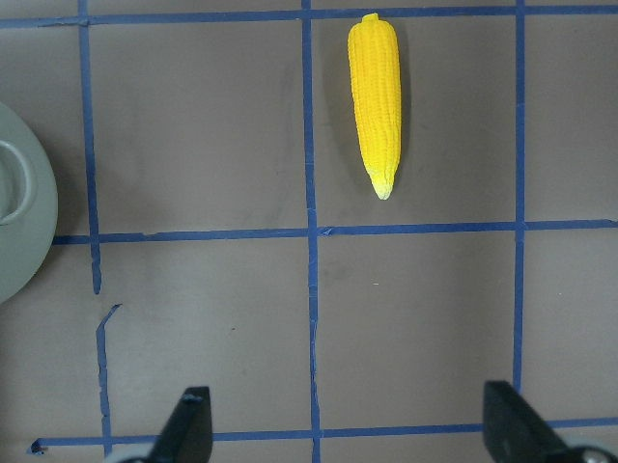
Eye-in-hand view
How far back from the lens is the surface at x=70, y=436?
A. 5.4 cm B. 24.5 cm C. 11.5 cm D. 52.2 cm
Answer: D
Can you tell if the surface at x=517, y=371 is more than 74 cm away from the camera?
A. No B. Yes
Answer: A
What is the depth value of the surface at x=196, y=328?
A. 51.3 cm B. 29.7 cm C. 88.5 cm
Answer: A
distance from the surface at x=70, y=436 to the surface at x=81, y=24?
A. 46.5 cm B. 77.5 cm
Answer: A
Estimate the distance that separates the surface at x=196, y=328 and the surface at x=42, y=57.
A. 77.9 cm B. 33.9 cm C. 51.4 cm
Answer: B
Distance of the surface at x=517, y=371 relative to the surface at x=471, y=185?
A. 5.5 cm B. 11.1 cm C. 2.7 cm D. 22.6 cm
Answer: D
Where along the depth axis is the surface at x=138, y=231, counting from the camera?
A. 75.1 cm B. 50.1 cm
Answer: B
